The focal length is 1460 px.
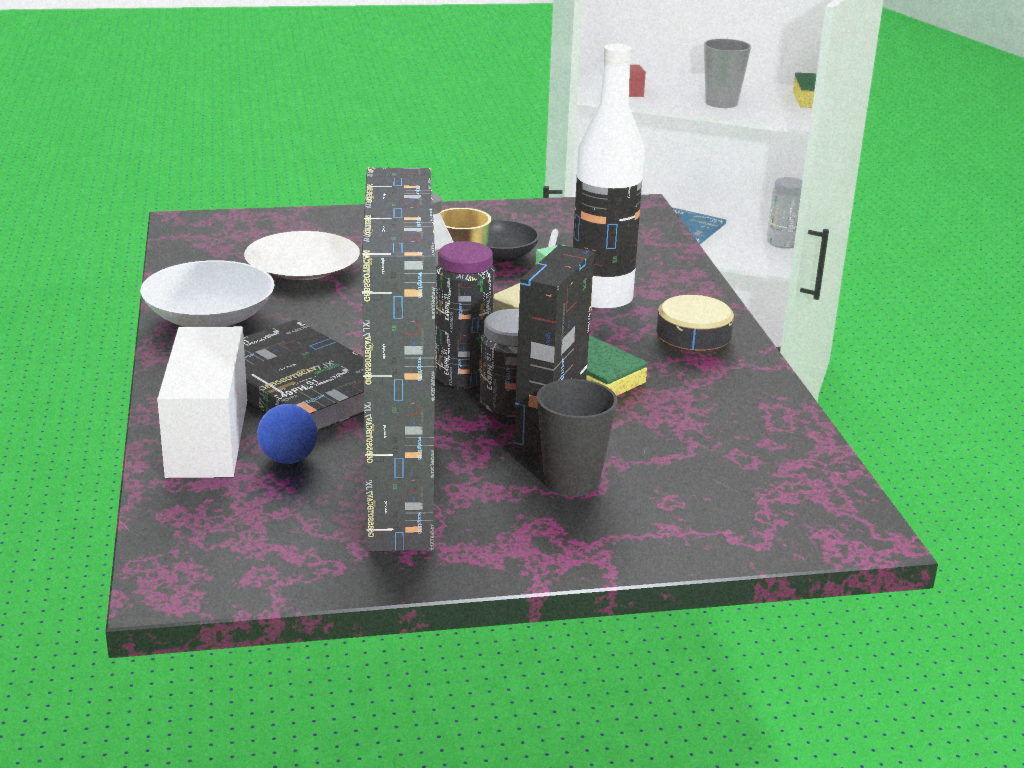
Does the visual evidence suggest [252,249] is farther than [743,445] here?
Yes

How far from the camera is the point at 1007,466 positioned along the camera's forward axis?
9.313 feet

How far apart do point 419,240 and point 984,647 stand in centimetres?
152.3

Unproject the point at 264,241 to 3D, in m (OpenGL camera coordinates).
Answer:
(-0.310, 0.179, -1.837)

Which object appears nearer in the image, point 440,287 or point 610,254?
point 440,287

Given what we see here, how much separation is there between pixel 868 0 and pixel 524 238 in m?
0.987

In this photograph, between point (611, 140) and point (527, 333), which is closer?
point (527, 333)

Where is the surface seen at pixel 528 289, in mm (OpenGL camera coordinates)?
(15, 87, -1354)

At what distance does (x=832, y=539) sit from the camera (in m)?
1.314

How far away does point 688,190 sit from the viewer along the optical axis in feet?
10.328

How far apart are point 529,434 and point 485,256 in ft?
0.633

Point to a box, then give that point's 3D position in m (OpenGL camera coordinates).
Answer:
[399,358], at (-0.091, 0.021, -1.187)

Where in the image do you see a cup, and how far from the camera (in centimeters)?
[574, 436], 132.3 centimeters

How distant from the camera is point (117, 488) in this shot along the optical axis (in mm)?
2669

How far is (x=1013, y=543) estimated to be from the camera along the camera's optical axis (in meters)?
2.602

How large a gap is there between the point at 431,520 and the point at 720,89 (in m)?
1.746

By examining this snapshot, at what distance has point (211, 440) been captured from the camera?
1353 mm

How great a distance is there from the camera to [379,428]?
1.217 m

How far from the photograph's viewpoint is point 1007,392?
3.111 metres
